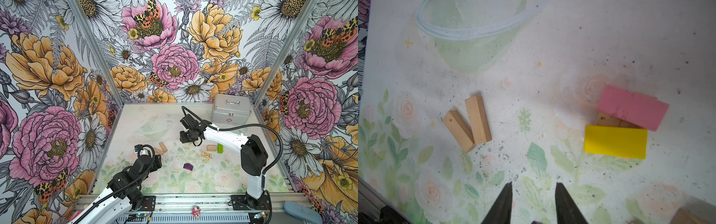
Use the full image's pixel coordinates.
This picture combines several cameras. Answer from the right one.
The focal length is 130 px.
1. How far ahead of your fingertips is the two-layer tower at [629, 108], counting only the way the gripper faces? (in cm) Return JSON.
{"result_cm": 6.1}
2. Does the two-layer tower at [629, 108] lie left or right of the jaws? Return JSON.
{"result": "right"}
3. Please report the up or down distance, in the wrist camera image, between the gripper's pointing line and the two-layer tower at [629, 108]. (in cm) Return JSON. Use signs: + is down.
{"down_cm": -3.6}
